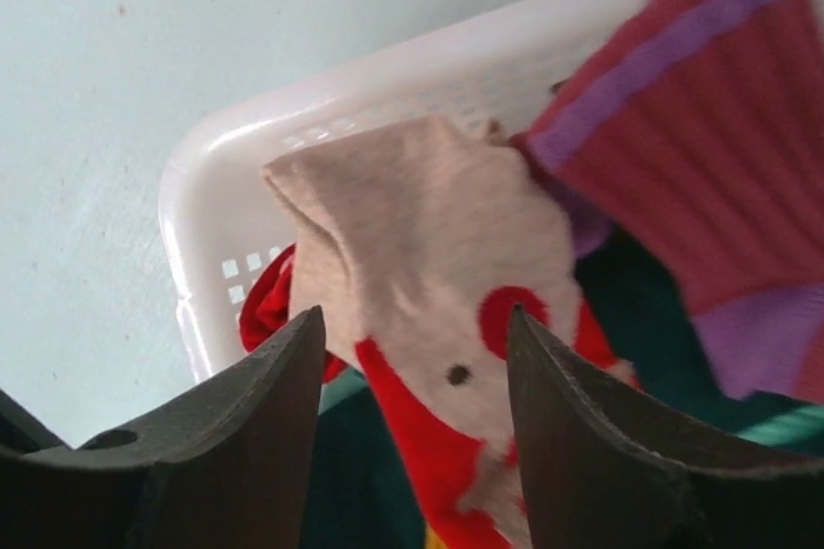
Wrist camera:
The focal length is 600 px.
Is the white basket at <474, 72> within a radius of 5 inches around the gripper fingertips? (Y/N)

Y

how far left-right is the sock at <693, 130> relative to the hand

right 7.4 centimetres

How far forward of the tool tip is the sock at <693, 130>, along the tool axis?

4.3 centimetres

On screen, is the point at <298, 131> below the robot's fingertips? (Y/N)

N

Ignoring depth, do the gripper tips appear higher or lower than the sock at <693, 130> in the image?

lower

